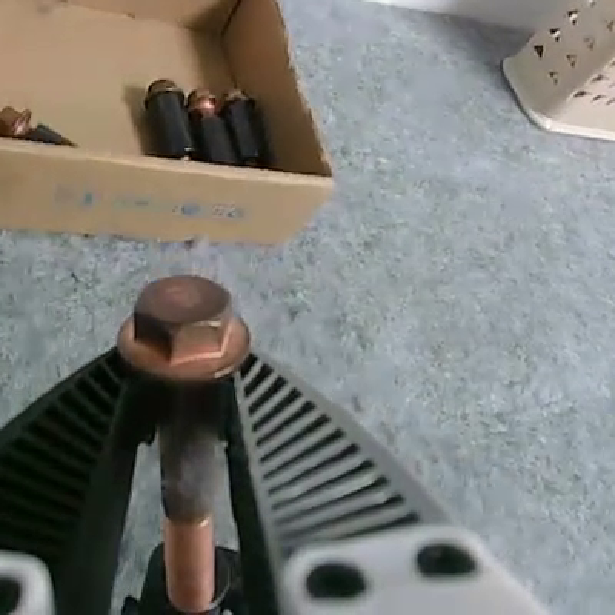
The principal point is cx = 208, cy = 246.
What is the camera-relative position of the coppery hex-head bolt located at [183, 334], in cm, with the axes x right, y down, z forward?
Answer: [-0.4, 1.5, 11.3]
